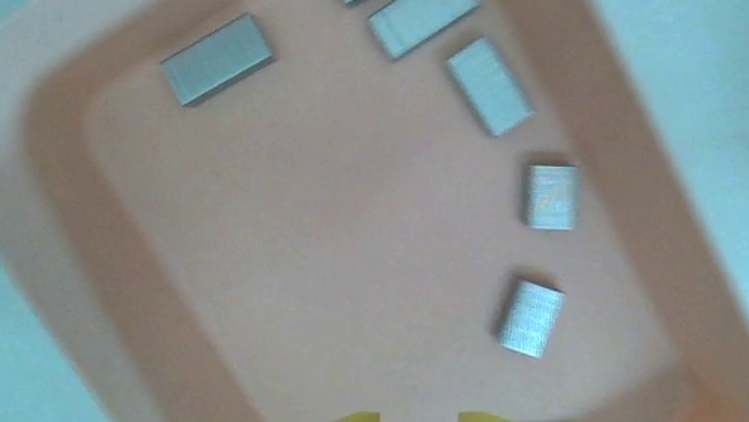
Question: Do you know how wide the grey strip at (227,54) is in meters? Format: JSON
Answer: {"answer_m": 0.013}

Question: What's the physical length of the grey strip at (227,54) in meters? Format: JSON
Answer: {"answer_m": 0.027}

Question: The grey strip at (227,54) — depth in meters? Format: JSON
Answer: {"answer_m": 0.149}

